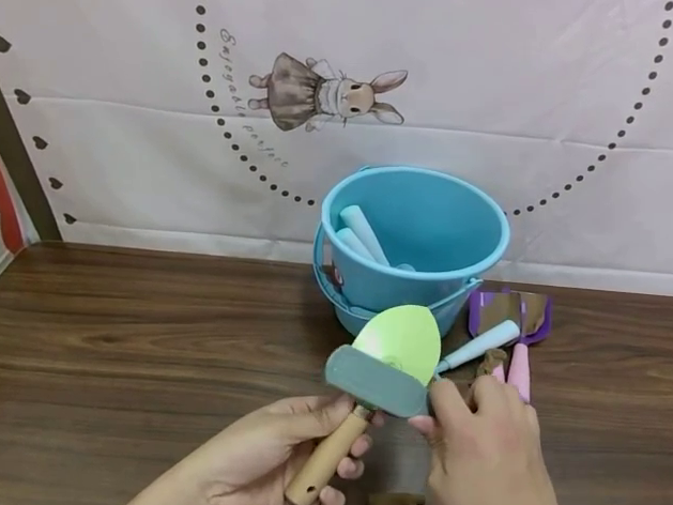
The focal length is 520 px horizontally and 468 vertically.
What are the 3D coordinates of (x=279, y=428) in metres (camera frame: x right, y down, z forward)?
(-0.040, 0.137, 0.375)

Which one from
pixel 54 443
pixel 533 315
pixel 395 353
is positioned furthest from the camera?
pixel 533 315

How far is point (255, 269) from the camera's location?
72.4 centimetres

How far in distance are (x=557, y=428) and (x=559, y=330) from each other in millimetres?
163

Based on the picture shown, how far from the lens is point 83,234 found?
2.429ft

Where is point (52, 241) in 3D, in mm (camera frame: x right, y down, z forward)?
(-392, -18, 754)

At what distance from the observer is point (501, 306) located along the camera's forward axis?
66.3 centimetres

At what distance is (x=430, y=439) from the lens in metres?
0.38

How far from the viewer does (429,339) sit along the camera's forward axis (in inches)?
16.97

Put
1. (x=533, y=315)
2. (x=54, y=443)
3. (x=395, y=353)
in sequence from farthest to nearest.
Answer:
(x=533, y=315) > (x=54, y=443) > (x=395, y=353)

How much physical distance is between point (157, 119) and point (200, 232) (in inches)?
7.28

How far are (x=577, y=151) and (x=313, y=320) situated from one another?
0.40 metres

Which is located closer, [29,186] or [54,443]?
[54,443]

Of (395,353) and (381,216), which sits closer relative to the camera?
(395,353)

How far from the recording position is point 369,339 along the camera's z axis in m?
0.42

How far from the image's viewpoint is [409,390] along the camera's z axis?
392mm

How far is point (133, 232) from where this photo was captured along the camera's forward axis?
0.73 m

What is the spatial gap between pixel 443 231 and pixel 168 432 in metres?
0.39

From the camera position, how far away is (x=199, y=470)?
350 mm

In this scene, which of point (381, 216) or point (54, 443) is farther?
point (381, 216)

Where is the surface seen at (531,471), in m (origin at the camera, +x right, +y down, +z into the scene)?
(0.129, 0.160, 0.340)

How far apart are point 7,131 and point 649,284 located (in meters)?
0.86

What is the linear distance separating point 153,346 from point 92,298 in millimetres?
118
